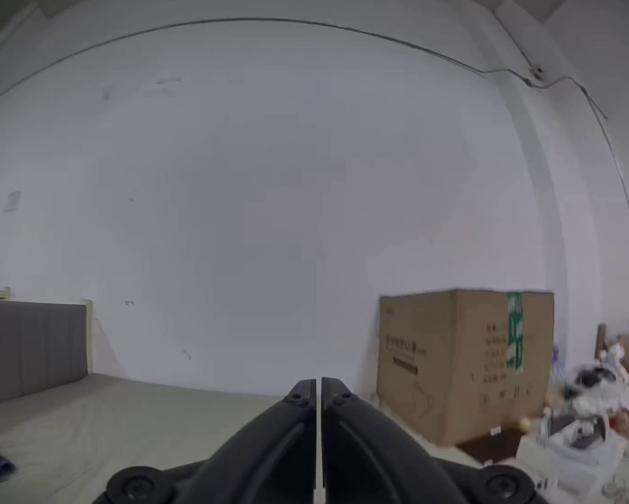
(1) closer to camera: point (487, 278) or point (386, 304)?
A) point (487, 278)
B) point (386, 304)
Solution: B) point (386, 304)
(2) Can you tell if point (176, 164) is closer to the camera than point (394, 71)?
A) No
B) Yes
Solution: B) Yes
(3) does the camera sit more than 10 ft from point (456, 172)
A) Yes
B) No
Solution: B) No
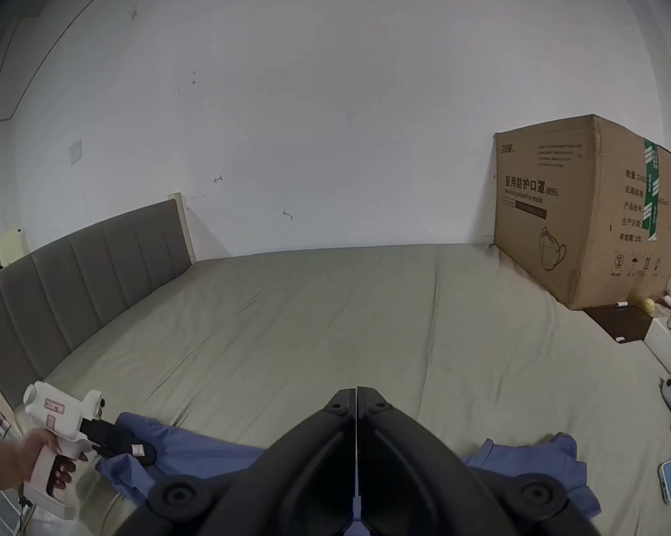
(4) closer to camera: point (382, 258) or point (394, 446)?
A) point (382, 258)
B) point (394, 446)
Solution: B) point (394, 446)
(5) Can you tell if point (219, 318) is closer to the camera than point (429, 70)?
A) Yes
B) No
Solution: A) Yes
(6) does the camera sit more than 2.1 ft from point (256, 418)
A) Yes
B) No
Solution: B) No
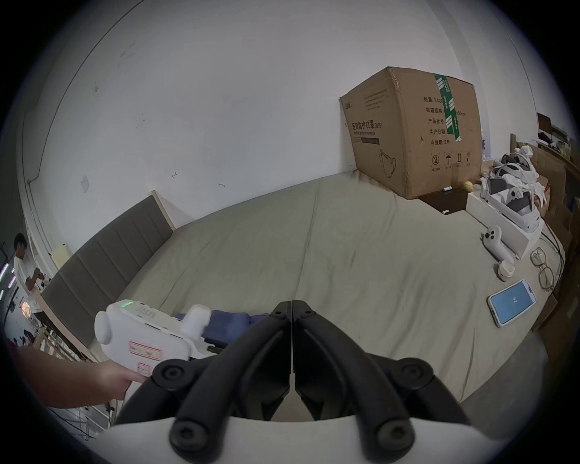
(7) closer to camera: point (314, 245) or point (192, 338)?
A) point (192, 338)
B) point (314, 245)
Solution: A) point (192, 338)
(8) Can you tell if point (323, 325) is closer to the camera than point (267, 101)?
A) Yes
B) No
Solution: A) Yes
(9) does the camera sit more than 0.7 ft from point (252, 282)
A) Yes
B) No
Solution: A) Yes
